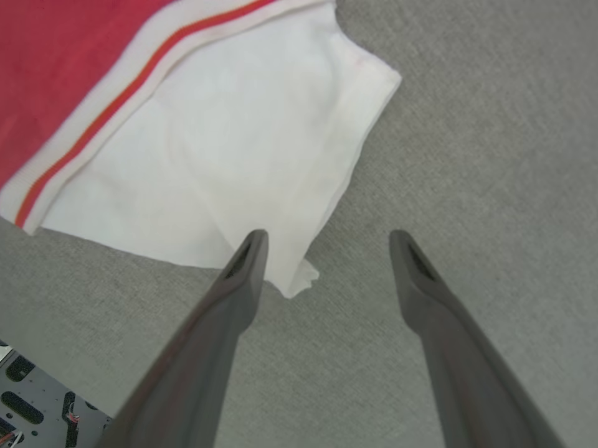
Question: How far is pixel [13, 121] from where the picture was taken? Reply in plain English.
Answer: Roughly 4.9 in.

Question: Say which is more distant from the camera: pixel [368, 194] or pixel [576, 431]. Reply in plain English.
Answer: Pixel [576, 431] is the more distant one.

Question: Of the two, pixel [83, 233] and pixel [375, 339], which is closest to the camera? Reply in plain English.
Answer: The nearer one is pixel [83, 233].

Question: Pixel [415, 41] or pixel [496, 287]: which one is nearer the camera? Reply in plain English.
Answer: Pixel [415, 41], I think.

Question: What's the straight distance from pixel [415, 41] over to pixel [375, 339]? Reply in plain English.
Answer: About 6.0 in.

